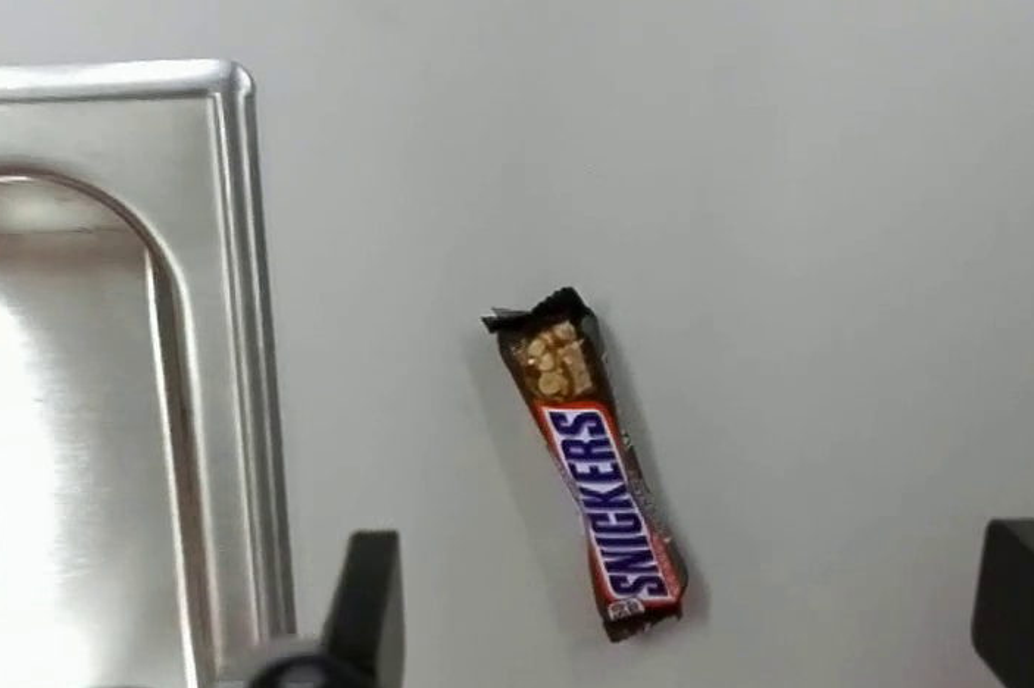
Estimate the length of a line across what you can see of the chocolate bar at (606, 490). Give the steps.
Real size ≈ 12.1 cm
Endpoints: (534, 307), (657, 619)
Apparent size = √((657 - 534)² + (619 - 307)²) = 335 px
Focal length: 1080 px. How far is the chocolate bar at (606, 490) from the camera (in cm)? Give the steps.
Depth = focal length · real size / apparent size = 1080 · 12.1 / 335 = 39.0 cm
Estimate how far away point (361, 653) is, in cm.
12.6
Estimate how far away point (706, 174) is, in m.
0.36
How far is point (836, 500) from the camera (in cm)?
38.9
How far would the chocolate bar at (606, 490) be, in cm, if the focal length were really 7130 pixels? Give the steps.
Depth = focal length · real size / apparent size = 7130 · 12.1 / 335 = 257.5 cm
